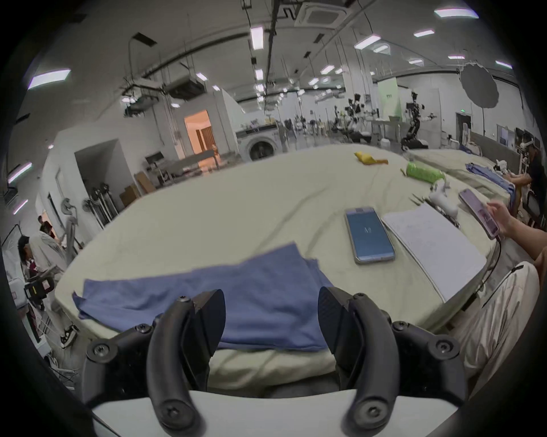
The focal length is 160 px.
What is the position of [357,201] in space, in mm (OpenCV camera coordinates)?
(220, -48, 390)

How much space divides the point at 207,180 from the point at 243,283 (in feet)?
2.77

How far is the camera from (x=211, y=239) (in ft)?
1.27

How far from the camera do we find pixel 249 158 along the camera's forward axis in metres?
2.21

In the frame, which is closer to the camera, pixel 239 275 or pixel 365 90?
pixel 239 275

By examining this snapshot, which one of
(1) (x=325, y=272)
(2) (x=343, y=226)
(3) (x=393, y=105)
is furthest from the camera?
(3) (x=393, y=105)

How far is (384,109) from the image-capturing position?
3.68 m

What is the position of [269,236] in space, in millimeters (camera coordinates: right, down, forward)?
(-9, 38, 352)

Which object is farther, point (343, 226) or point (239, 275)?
point (343, 226)

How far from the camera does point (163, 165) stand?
5.16m

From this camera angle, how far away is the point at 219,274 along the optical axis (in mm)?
274

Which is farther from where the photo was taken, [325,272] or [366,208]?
[366,208]

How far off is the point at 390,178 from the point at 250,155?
2046 mm

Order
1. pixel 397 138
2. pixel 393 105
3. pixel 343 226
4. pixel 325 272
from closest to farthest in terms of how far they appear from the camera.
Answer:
pixel 325 272 → pixel 343 226 → pixel 393 105 → pixel 397 138

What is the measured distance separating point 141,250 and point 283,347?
51.6cm

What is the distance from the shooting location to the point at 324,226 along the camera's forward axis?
1.109ft

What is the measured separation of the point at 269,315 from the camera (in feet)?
0.61

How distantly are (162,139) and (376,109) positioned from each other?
904.0 centimetres

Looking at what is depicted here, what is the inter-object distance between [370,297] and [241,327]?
0.18m

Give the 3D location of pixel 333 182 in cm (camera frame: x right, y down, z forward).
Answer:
(20.2, -12.3, 51.3)

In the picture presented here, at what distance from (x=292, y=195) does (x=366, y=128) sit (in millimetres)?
5413

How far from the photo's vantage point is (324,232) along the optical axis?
1.059 feet

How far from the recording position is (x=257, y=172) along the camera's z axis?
0.80 metres
